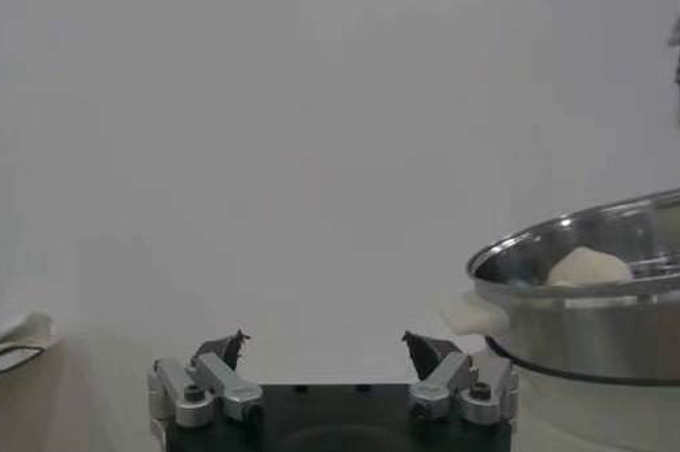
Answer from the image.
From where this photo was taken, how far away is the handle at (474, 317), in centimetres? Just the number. 38.0
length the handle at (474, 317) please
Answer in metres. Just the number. 0.063
